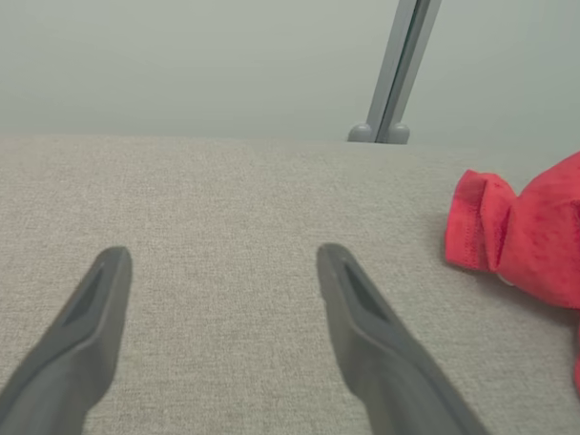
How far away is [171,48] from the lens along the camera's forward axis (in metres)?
0.673

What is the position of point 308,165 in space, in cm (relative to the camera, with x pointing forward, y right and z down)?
(41.0, 1.5, -4.5)

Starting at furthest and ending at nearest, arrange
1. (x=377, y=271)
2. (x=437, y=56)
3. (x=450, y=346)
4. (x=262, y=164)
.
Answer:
(x=437, y=56), (x=262, y=164), (x=377, y=271), (x=450, y=346)

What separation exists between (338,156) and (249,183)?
0.340ft

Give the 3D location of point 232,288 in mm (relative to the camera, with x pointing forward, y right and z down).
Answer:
(270, -34, 41)

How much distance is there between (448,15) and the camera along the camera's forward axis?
0.750m

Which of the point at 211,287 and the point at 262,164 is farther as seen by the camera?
the point at 262,164

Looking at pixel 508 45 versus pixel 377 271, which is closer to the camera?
pixel 377 271

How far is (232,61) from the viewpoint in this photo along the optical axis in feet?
2.326

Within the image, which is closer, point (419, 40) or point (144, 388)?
point (144, 388)

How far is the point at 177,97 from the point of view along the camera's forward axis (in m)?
0.723

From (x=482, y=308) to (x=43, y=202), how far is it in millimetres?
292

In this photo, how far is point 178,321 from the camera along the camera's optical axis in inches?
9.69

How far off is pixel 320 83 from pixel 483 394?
60.7 centimetres

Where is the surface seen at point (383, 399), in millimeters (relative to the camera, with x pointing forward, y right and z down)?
(75, 14, 27)

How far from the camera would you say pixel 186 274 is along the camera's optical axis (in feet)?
0.900

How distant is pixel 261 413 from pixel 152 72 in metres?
0.598

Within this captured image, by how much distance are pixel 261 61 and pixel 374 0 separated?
0.188 metres

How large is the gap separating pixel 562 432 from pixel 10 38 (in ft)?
2.403

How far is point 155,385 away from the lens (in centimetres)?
21.5

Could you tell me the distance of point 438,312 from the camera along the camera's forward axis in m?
0.280

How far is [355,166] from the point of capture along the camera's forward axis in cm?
42.1

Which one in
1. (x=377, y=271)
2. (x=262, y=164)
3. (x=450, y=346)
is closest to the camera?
(x=450, y=346)
